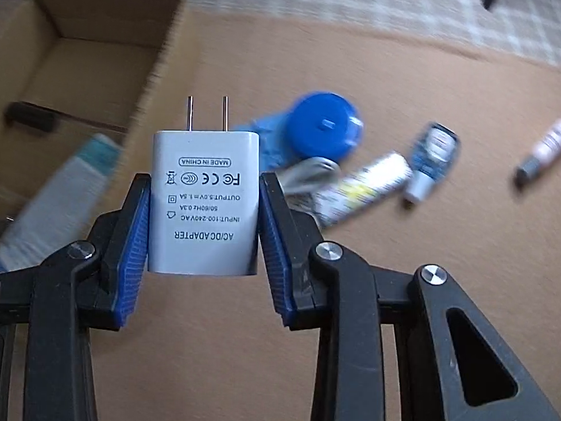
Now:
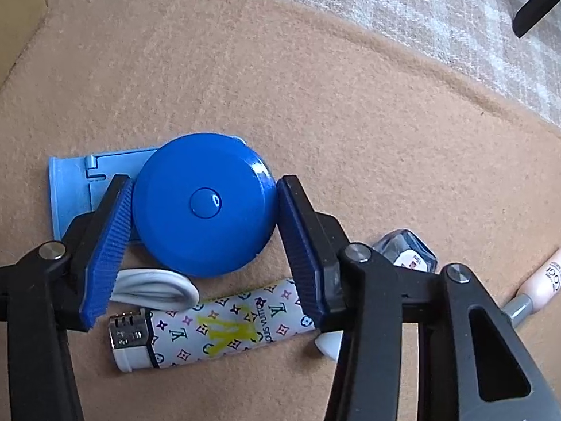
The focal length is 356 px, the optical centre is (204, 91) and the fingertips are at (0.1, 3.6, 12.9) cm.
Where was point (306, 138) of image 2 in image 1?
[366, 91]
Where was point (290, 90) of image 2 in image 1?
[351, 69]
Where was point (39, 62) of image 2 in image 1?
[205, 81]
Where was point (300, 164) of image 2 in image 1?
[366, 104]
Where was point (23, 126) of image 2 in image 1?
[208, 116]
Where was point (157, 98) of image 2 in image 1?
[282, 87]
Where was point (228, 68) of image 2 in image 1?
[315, 65]
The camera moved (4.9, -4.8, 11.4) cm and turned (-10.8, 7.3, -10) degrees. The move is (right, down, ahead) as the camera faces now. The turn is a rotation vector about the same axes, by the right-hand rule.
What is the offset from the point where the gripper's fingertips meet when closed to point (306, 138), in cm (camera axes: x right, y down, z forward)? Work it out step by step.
Match in image 1: (366, 91)
Lens distortion: large, but it mostly cancels out here
Without the rotation = (366, 91) rotated by (10.8, -7.3, 10) degrees = (319, 48)
Disparity in y = 48 - 138 = -90 px
Pixels from centre = 48 - 91 = -43 px
Depth = (focal length * move down - pixels from centre * move ahead) / disparity = (356 * (-4.8) - (-43) * 11.4) / (-90) = (-1708.8 - (-490.2)) / (-90) = -1218.6 / (-90) = 13.5 cm
Right of the camera = (x - centre x) * depth / focal length = (306 - 204) * 13.5 / 356 = 3.9 cm
Down from the camera = (y - centre y) * depth / focal length = (138 - 91) * 13.5 / 356 = 1.8 cm
From the fingertips = (right, down, depth) - fingertips = (3.9, 1.8, 13.5) - (0.1, 3.6, 12.9) = (3.8, -1.8, 0.6) cm
Between the fingers? maybe
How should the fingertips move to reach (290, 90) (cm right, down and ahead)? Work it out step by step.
Match in image 1: (351, 69)
Lens distortion: small
Without the rotation = (351, 69) rotated by (10.8, -7.3, 10) degrees = (310, 25)
Disparity in y = 25 - 90 = -65 px
Pixels from centre = 25 - 91 = -66 px
Depth = (focal length * move down - pixels from centre * move ahead) / disparity = (356 * (-4.8) - (-66) * 11.4) / (-65) = (-1708.8 - (-752.4)) / (-65) = -956.4 / (-65) = 14.7 cm
Right of the camera ≈ 3.7 cm
Down from the camera ≈ -0.1 cm
From the fingertips = (right, down, depth) - fingertips = (3.7, -0.1, 14.7) - (0.1, 3.6, 12.9) = (3.6, -3.7, 1.8) cm
Between the fingers? no
